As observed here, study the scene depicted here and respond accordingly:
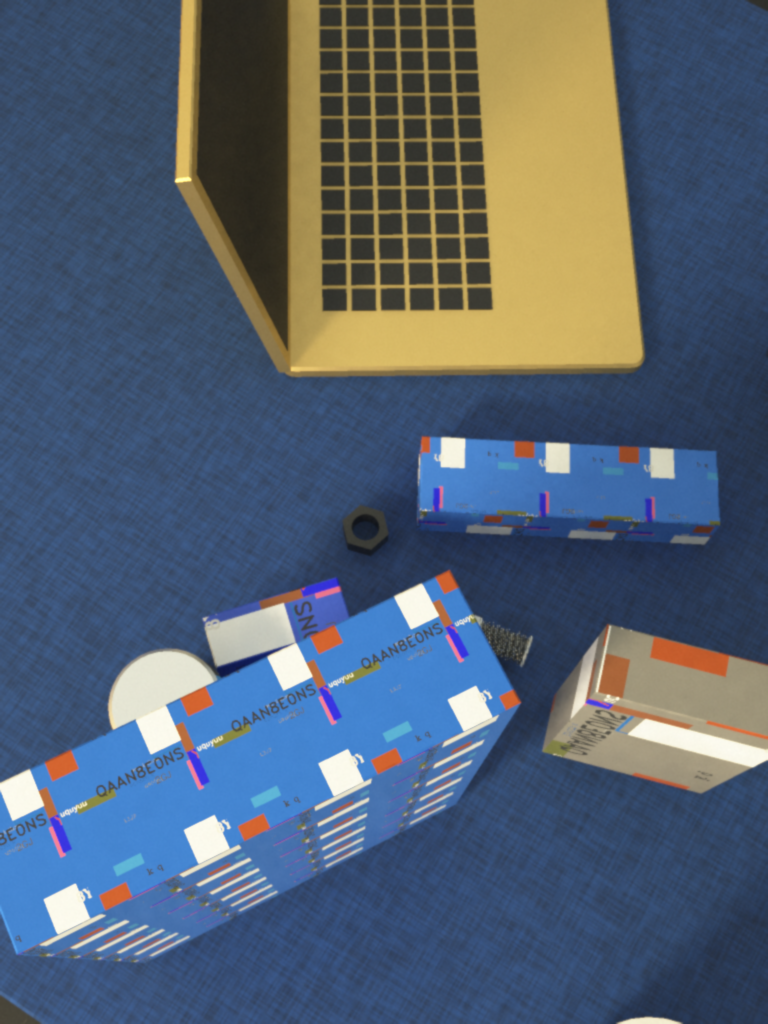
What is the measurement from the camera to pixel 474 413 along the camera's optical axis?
2.691ft

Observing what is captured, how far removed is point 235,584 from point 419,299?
222mm

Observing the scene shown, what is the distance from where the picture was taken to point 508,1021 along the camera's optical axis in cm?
69.7

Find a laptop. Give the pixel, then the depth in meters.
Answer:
(414, 182), 0.863 meters

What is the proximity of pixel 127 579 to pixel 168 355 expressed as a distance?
6.01 inches

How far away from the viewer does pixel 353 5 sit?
91.4 cm

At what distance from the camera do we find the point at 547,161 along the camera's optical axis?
34.37 inches

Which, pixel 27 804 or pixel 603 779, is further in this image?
pixel 603 779

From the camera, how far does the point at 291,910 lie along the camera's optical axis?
0.713 meters

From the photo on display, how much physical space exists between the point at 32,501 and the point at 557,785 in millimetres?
363

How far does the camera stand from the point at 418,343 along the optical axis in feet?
2.700

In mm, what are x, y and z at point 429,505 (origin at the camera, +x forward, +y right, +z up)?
(758, 27, 4)

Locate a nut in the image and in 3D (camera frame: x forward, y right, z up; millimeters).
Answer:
(365, 517), at (786, -11, -3)

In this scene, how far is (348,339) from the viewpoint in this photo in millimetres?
822

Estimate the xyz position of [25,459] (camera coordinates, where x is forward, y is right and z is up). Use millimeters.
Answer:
(801, -225, 33)

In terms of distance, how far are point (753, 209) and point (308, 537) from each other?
1.266 feet

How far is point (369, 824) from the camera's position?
23.61 inches

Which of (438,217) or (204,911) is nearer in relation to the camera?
(204,911)

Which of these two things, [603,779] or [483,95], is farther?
[483,95]
